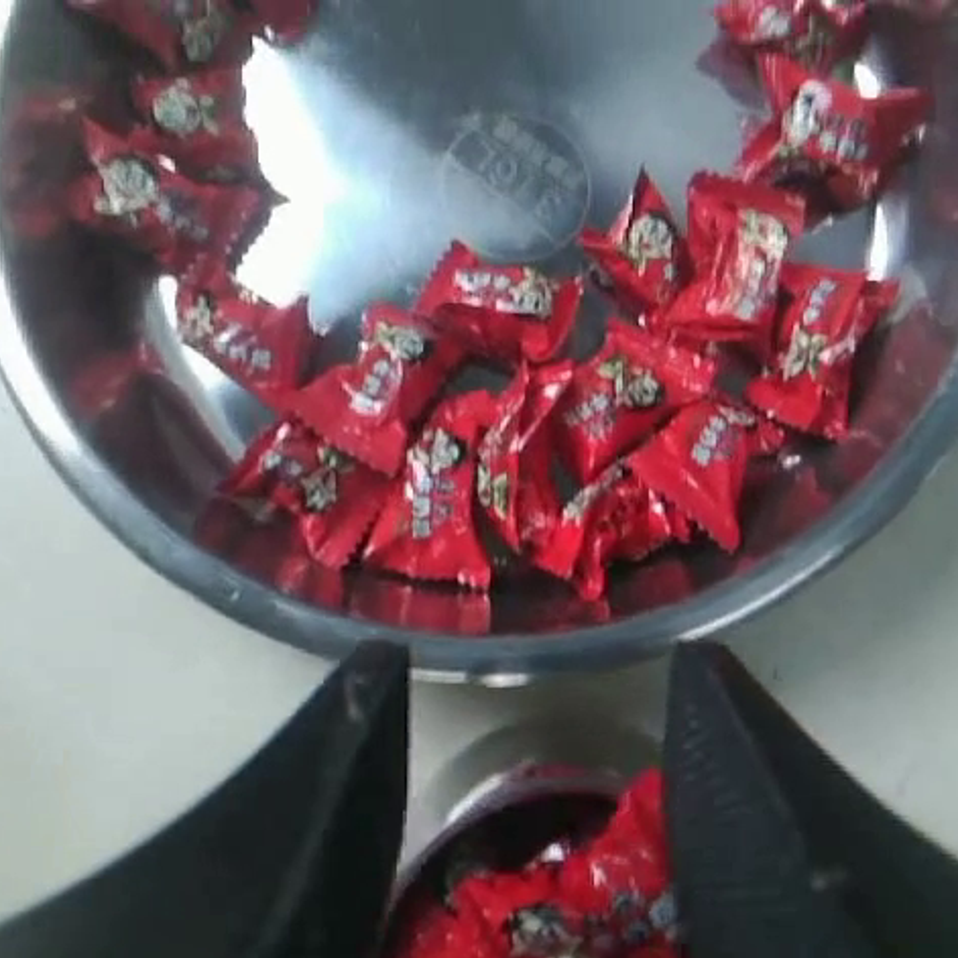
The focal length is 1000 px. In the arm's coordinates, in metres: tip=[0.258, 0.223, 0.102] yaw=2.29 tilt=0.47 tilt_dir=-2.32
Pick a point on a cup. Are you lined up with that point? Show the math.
Cup: at (493, 816)
Where the gripper would land: (557, 650)
Offset right in the picture ≈ -0.009 m
Offset up in the picture ≈ -0.023 m
Picture right, in the arm's axes = (cos(yaw), sin(yaw)) = (cos(2.29), sin(2.29)) = (-0.659, 0.752)
Picture up, in the arm's axes = (-sin(yaw), cos(yaw)) = (-0.752, -0.659)
Move = offset right · picture right + offset up · picture up = -0.009 · (-0.659, 0.752) + (-0.023) · (-0.752, -0.659) = (0.023, 0.008) m
Goal = tip + move = (0.258, 0.223) + (0.023, 0.008) = (0.281, 0.231) m
Distance to move = √(0.023² + 0.008²) = 0.024 m
Lined up (within 0.02 m)? 0.024 ≥ 0.02, so no
